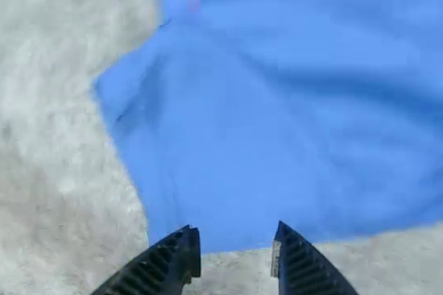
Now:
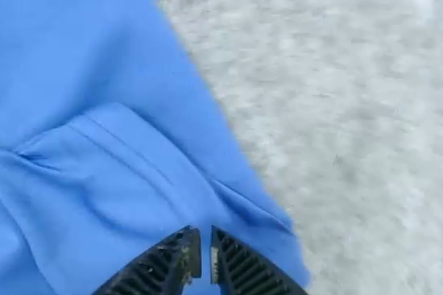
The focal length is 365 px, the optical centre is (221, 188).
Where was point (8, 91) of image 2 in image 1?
out of view
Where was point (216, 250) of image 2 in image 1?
moved
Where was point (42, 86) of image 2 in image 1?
out of view
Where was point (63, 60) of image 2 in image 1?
out of view
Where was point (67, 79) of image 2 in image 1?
out of view
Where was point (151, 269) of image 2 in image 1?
on the gripper
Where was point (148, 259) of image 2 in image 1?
on the gripper
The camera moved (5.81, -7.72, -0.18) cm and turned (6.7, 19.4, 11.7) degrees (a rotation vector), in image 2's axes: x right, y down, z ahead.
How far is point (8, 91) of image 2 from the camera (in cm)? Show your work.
Same point in image 1: out of view, so can't triangulate
Depth ≈ 13.6 cm
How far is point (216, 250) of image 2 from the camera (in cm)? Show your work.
Same point in image 1: it moved, so can't triangulate
Depth ≈ 12.4 cm
